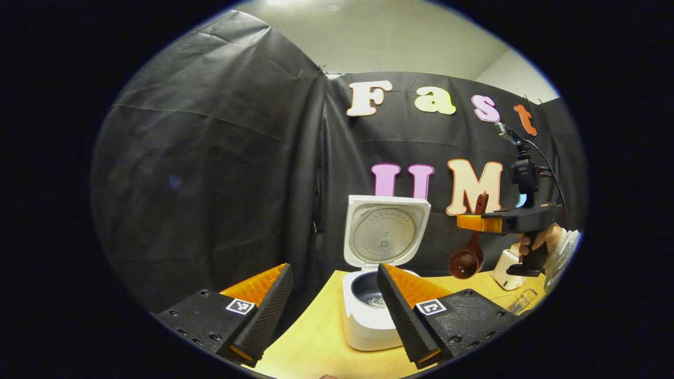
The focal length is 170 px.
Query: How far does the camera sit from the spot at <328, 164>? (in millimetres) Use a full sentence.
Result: In this image, the depth of the spot at <328, 164> is roughly 871 millimetres.
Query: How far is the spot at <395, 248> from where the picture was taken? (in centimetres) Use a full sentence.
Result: The range from the camera to the spot at <395, 248> is 44.4 centimetres.
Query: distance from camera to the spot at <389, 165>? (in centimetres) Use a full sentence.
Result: The z-distance from the camera to the spot at <389, 165> is 85.8 centimetres.
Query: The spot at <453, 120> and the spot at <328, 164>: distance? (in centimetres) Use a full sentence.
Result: distance from the spot at <453, 120> to the spot at <328, 164> is roughly 79.0 centimetres
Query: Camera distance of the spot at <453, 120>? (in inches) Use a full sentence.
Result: The spot at <453, 120> has a depth from the camera of 27.8 inches.
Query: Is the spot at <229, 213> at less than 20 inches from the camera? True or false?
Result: True.
